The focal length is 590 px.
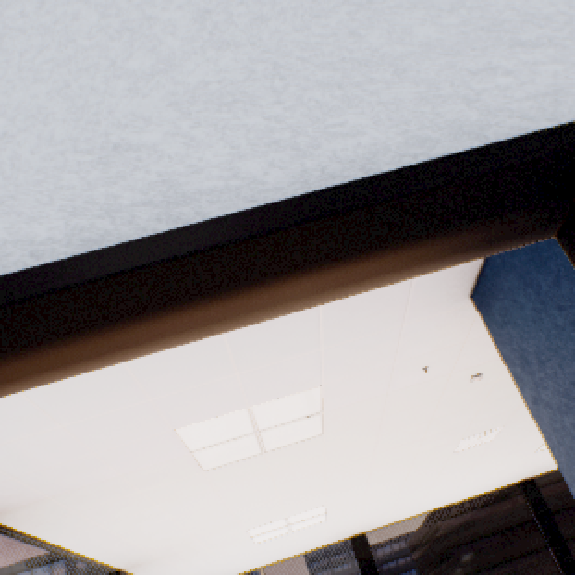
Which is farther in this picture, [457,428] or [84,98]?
[457,428]

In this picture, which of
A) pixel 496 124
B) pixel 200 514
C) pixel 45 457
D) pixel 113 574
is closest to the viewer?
pixel 496 124

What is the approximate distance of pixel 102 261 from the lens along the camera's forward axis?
0.89m

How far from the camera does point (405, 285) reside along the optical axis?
3.06 m

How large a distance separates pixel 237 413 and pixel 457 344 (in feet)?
5.02

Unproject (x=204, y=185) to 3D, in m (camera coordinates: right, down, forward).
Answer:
(-0.13, -0.16, 1.00)

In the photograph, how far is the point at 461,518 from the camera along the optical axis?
61392mm

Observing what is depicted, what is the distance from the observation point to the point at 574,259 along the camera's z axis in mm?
1118

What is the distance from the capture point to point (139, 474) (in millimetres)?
4146

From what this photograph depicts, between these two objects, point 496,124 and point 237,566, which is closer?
point 496,124

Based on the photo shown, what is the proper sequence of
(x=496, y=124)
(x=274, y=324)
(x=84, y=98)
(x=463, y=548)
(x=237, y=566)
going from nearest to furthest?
(x=496, y=124)
(x=84, y=98)
(x=274, y=324)
(x=237, y=566)
(x=463, y=548)

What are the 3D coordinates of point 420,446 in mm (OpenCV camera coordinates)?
(1351, 1627, 5786)

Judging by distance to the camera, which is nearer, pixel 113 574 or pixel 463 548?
pixel 113 574

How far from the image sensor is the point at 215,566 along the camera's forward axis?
7.91 meters

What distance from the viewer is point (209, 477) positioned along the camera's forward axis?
4.67 metres

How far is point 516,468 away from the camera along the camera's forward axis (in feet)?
27.8

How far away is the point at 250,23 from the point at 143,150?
364 mm

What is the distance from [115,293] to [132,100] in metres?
0.40

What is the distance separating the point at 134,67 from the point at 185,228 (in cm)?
42

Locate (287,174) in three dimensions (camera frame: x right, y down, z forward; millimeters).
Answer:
(2, -177, 998)

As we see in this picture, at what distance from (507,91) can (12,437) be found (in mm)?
3023

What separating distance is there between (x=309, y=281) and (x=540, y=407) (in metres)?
2.27

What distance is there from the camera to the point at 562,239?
1.14m
